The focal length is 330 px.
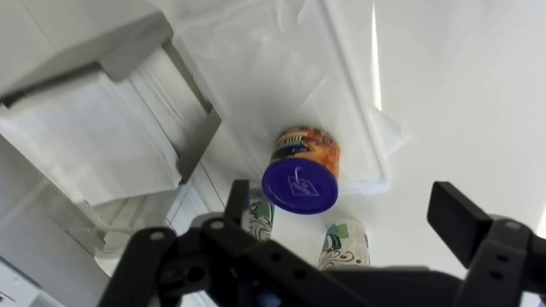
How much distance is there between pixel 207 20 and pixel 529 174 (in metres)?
0.39

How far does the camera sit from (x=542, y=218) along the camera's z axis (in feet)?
1.35

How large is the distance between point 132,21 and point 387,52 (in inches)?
10.64

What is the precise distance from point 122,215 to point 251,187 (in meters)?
0.17

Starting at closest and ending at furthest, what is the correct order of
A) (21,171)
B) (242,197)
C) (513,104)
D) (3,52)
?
(242,197), (513,104), (21,171), (3,52)

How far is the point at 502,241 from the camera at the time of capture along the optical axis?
0.340ft

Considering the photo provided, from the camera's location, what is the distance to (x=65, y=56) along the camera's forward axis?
37.2 centimetres

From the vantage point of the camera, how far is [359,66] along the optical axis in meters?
0.34

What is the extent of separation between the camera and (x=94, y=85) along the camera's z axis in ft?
0.99

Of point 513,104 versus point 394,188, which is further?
point 394,188

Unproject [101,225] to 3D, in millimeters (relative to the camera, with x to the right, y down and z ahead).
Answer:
(-212, 89, 413)

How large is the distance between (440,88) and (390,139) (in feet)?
0.26

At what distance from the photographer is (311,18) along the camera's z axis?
1.055 ft

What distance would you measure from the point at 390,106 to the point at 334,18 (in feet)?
0.36

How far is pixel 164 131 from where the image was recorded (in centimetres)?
36.2

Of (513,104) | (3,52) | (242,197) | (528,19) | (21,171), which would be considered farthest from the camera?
(3,52)

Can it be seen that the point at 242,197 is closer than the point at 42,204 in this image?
Yes

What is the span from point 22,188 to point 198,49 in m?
0.24

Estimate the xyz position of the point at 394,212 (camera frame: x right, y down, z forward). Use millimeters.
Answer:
(169, 82, 464)

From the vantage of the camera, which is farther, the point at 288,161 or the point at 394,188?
the point at 394,188

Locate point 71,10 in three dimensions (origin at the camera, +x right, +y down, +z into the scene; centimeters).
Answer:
(-22.2, -15.8, 37.3)

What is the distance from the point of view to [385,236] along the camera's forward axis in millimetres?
500

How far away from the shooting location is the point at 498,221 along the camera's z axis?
117 millimetres
